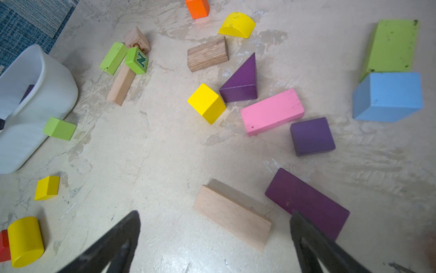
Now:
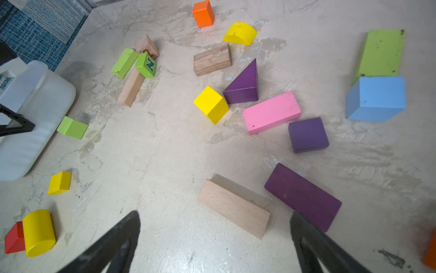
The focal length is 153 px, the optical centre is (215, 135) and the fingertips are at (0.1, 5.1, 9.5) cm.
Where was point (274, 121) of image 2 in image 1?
[275, 121]
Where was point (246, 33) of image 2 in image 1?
[244, 24]
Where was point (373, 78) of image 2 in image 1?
[384, 74]
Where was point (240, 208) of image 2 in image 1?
[238, 217]
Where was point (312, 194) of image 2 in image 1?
[317, 202]
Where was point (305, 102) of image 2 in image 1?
[308, 101]
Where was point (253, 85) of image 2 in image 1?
[252, 82]
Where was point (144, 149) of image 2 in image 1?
[136, 151]
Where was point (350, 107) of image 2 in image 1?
[358, 107]
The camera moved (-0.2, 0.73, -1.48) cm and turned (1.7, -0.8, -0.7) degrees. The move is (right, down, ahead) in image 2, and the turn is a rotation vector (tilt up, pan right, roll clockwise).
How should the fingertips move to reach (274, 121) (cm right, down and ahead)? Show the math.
Same point in image 1: (275, 121)
Lens distortion: small
Corrected for the turn = (275, 121) rotated by (-1.7, 0.8, 0.7) degrees = (277, 126)
Shift in y = 126 - 121 = 5 px, too small to triangulate
Depth by eye ≈ 17.7 cm
Right of the camera = (x - centre x) * depth / focal length = (274 - 215) * 17.7 / 153 = 6.8 cm
Down from the camera = (y - centre y) * depth / focal length = (121 - 135) * 17.7 / 153 = -1.6 cm
From the fingertips = (right, down, depth) - fingertips = (6.8, -1.6, 17.7) - (0.1, 5.1, 9.5) = (6.7, -6.7, 8.2) cm
Between the fingers? no
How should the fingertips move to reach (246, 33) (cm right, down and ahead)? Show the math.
Same point in image 1: (244, 24)
Lens distortion: small
Corrected for the turn = (244, 24) rotated by (-1.7, 0.8, 0.7) degrees = (247, 31)
Shift in y = 31 - 33 = -2 px, too small to triangulate
Depth by eye ≈ 23.8 cm
Right of the camera ≈ 4.8 cm
Down from the camera ≈ -14.8 cm
From the fingertips = (right, down, depth) - fingertips = (4.8, -14.8, 23.8) - (0.1, 5.1, 9.5) = (4.7, -19.9, 14.3) cm
Between the fingers? no
